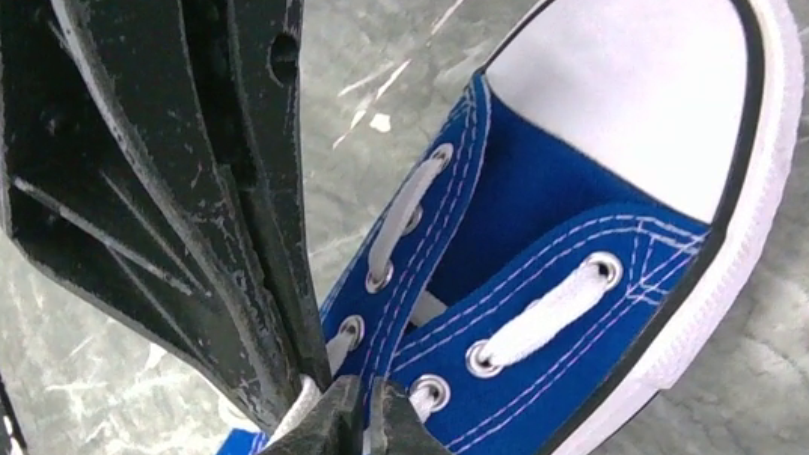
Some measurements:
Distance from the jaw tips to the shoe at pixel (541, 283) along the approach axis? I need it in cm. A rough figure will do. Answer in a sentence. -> Along the gripper's pointing direction, the shoe at pixel (541, 283) lies ahead of the fingertips by 2 cm.
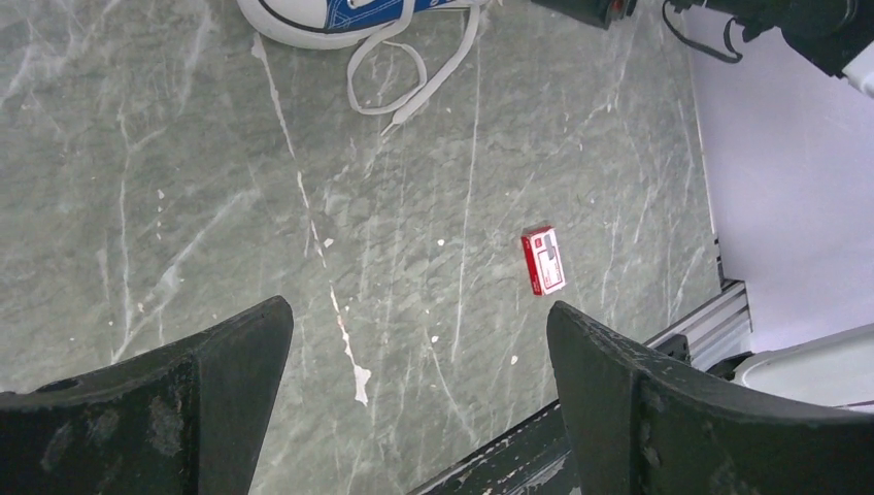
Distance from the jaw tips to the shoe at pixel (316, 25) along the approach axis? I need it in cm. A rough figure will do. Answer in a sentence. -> Along the gripper's pointing direction, the shoe at pixel (316, 25) lies ahead of the fingertips by 27 cm.
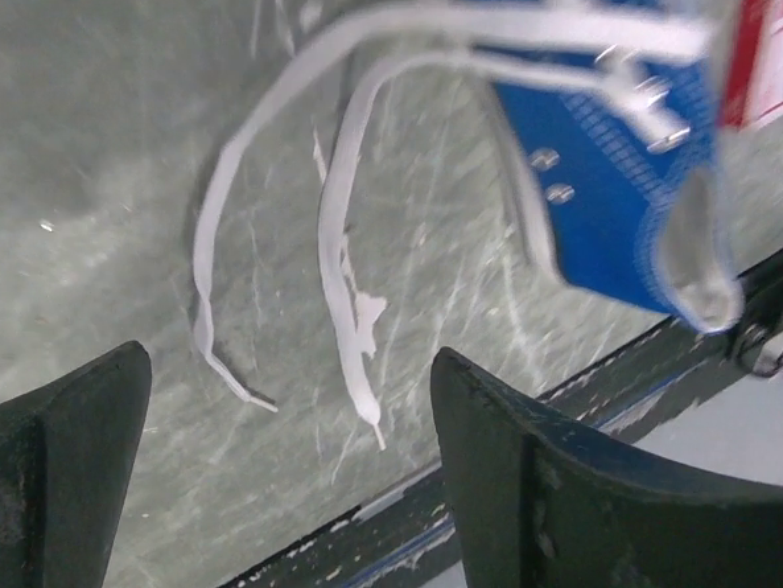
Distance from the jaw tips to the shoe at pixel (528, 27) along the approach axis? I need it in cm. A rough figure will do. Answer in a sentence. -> Along the gripper's pointing direction, the shoe at pixel (528, 27) lies ahead of the fingertips by 8 cm.
